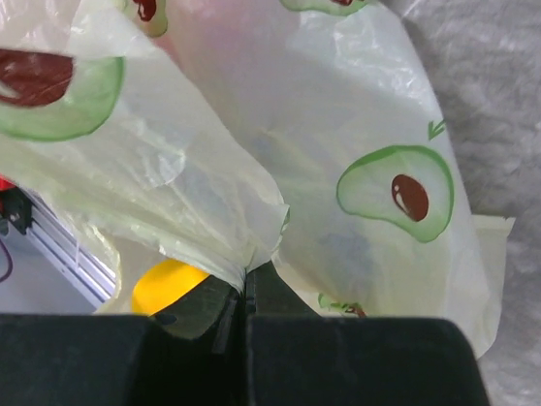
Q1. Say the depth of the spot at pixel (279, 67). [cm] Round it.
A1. 23

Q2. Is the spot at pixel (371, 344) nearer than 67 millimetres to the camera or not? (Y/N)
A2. Y.

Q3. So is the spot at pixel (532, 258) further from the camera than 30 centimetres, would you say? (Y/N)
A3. N.

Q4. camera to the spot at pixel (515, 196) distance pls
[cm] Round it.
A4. 20

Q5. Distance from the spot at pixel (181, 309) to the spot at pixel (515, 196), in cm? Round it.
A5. 19

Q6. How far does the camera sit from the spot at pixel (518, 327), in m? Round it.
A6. 0.23

